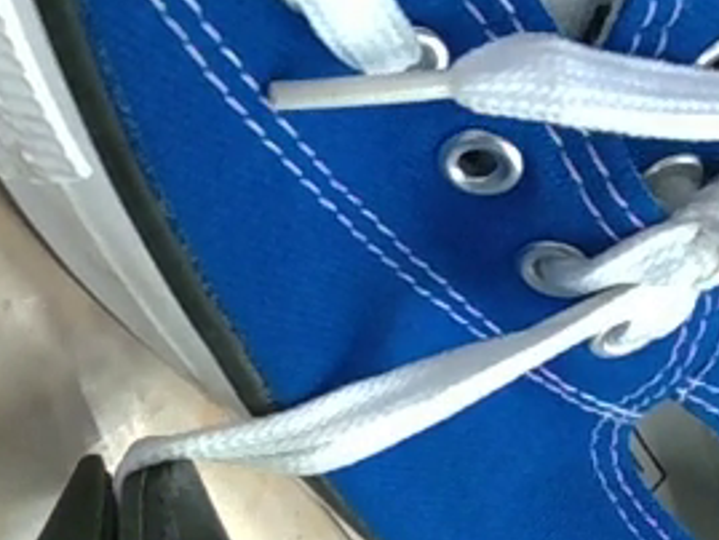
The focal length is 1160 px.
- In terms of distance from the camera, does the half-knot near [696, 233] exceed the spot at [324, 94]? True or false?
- true
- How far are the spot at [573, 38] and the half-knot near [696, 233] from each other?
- 2.7 centimetres
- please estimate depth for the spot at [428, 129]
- 12.4 centimetres
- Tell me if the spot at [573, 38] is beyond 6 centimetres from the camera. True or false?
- true
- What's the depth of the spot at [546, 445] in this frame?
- 16.4 centimetres
